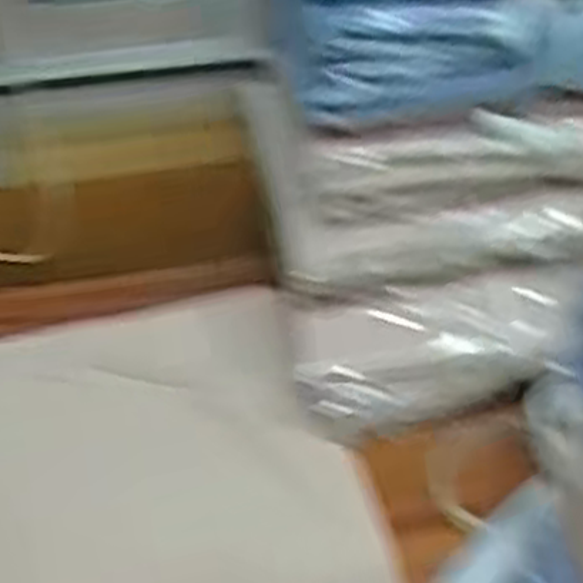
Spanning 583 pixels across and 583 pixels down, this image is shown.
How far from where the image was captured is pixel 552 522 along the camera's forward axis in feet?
1.916

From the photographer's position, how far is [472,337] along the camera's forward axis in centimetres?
67.7

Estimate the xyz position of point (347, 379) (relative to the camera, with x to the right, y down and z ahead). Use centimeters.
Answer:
(3.3, 5.2, 66.7)

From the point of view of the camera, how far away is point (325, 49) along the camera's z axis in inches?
24.01

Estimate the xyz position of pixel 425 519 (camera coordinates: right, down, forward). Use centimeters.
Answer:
(7.6, 12.9, 63.3)

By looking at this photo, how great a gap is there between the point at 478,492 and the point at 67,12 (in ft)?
1.426

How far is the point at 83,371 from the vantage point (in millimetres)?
743

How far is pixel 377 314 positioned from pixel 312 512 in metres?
0.122

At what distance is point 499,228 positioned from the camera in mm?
676

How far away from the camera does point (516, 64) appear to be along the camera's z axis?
63.9 centimetres

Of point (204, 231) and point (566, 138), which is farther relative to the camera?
point (204, 231)

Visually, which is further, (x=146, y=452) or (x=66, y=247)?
(x=66, y=247)

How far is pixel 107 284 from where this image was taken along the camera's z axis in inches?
32.36

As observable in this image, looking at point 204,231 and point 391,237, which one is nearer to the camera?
point 391,237

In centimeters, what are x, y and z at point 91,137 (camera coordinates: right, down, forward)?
(-14.2, -11.0, 83.0)

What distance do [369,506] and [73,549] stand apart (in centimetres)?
16.9

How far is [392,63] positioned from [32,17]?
0.958ft

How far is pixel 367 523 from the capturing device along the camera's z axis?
63.9 centimetres

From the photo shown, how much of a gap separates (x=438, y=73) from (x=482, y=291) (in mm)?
134

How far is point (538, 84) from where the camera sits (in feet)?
2.138

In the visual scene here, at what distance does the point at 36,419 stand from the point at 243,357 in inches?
5.35
